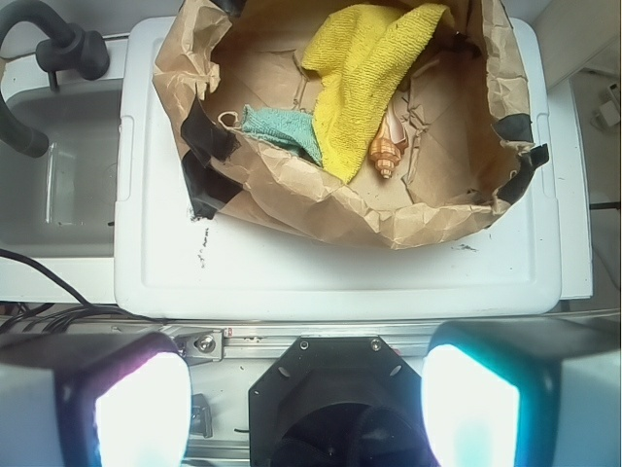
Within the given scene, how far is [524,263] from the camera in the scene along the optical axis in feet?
0.907

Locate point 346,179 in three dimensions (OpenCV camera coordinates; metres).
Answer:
(0.046, -0.053, 0.288)

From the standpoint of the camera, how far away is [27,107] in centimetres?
31.4

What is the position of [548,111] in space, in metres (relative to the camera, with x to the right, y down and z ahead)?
(0.243, -0.122, 0.286)

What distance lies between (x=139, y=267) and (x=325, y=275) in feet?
0.541

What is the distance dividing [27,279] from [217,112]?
0.250 metres

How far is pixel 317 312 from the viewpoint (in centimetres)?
27.6

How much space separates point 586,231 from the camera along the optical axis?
282 millimetres

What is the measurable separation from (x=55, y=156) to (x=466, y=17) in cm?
39.1

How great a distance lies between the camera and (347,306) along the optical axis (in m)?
0.275

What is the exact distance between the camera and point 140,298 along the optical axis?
0.925ft

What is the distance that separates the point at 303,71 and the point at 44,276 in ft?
1.056

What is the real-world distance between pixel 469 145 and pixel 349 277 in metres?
0.167

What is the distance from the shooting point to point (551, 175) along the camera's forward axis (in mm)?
283

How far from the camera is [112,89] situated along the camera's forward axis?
308 millimetres

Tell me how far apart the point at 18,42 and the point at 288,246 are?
0.362 metres

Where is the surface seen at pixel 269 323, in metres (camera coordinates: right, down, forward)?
(-0.023, 0.074, 0.280)

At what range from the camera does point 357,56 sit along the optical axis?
0.268 meters
